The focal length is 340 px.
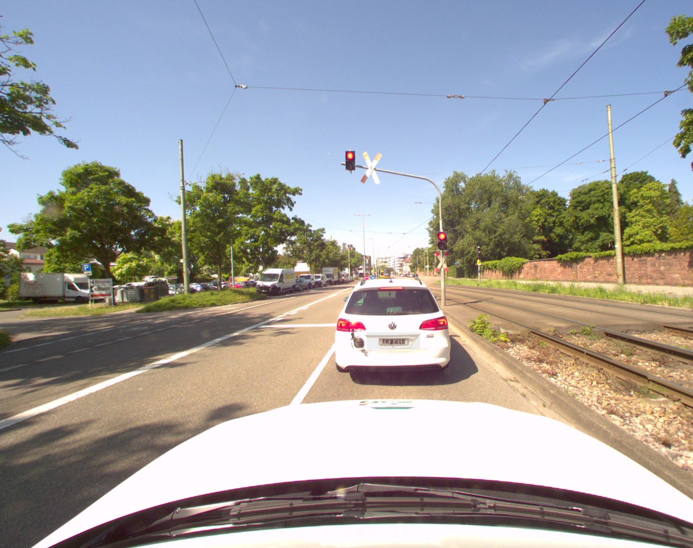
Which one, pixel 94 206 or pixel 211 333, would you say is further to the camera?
pixel 94 206

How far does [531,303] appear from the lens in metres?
12.4

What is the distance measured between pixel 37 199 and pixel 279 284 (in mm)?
16457

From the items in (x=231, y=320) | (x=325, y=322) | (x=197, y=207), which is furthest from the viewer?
(x=197, y=207)

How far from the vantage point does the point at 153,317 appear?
16.7 m

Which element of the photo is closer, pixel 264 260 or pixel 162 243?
pixel 162 243

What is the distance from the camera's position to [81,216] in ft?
79.2

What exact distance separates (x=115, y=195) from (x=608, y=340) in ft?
92.0

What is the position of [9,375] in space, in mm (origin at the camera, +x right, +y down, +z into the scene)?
(-5785, 1731, 6537)

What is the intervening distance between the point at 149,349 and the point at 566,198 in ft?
282

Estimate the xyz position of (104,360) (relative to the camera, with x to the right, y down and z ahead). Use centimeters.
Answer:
(-467, 167, 717)

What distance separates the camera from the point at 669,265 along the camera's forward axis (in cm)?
1560

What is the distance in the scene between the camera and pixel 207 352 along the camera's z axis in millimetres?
7215

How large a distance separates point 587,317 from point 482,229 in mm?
45827

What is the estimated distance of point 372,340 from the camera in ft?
14.2

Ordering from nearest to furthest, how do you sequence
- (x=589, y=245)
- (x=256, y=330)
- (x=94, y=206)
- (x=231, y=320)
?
(x=256, y=330) → (x=231, y=320) → (x=94, y=206) → (x=589, y=245)

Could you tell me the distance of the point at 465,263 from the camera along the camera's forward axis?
51.3 m

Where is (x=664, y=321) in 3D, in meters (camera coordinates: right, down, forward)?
(7.58, 1.12, 7.22)

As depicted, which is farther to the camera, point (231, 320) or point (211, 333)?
point (231, 320)

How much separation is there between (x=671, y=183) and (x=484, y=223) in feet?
182

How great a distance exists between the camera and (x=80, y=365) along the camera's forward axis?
22.4ft

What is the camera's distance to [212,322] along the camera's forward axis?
41.1 feet

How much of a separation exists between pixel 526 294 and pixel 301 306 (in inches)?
460
